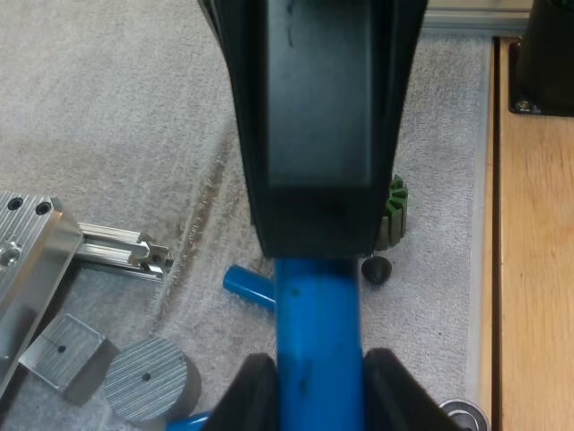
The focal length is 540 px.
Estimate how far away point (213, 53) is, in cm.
50.8
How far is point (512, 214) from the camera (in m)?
0.376
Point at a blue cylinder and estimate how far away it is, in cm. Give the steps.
Location: (318, 350)
Edges: (277, 346), (359, 343)
Span in pixels = √((359 - 277)² + (346 - 343)²) = 82 px
Physical span ≈ 1.4 cm
Distance from the camera = focal length × physical span / span in pixels = 540 × 1.4 / 82 = 9.2 cm
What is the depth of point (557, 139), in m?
0.404
